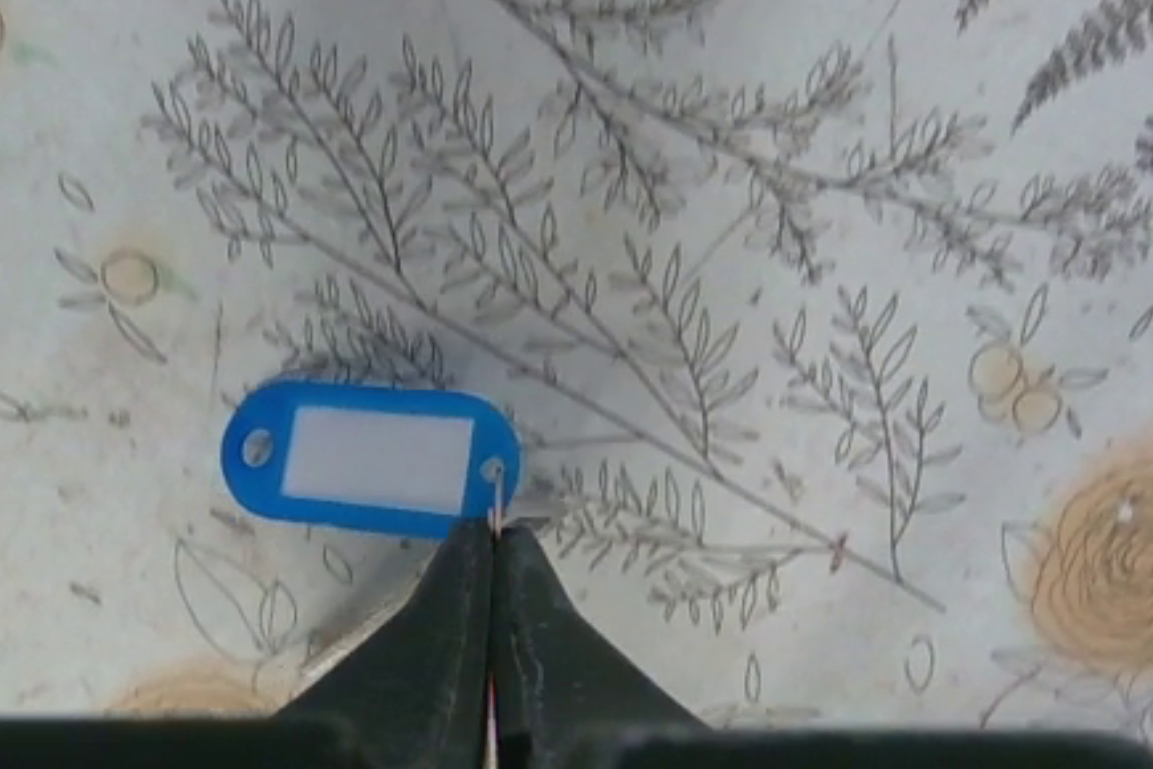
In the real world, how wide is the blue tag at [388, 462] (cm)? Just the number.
2.2

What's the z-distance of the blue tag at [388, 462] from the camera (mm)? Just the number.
159

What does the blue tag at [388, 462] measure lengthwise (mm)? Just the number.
47

